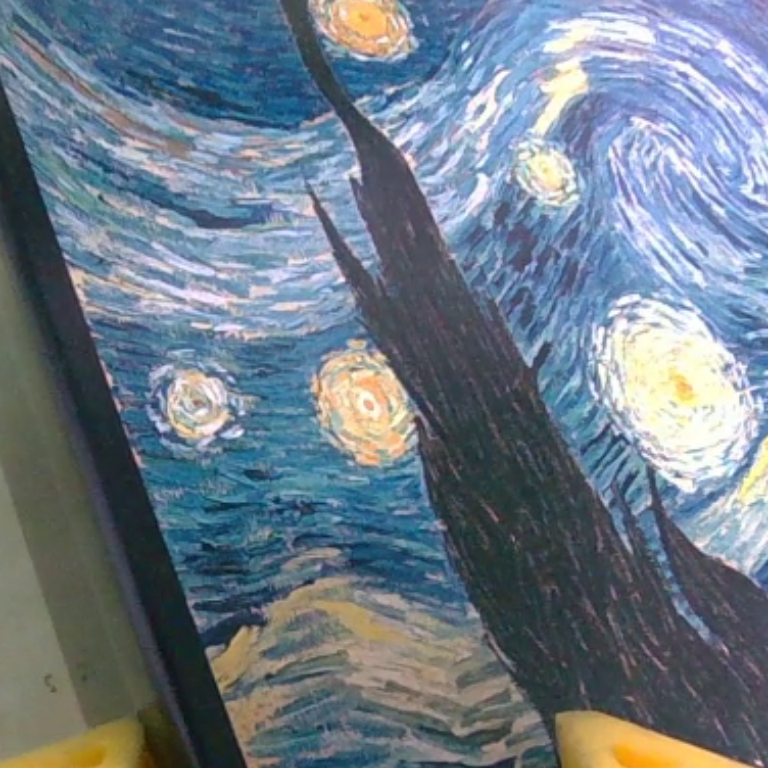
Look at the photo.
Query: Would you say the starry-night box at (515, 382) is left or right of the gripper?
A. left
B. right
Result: B. right
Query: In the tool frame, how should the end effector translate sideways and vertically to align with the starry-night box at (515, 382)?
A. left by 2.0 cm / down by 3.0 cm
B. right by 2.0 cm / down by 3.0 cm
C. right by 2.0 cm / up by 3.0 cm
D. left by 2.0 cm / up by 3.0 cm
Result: C. right by 2.0 cm / up by 3.0 cm
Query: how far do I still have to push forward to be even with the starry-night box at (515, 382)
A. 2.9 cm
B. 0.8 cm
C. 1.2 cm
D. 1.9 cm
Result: A. 2.9 cm
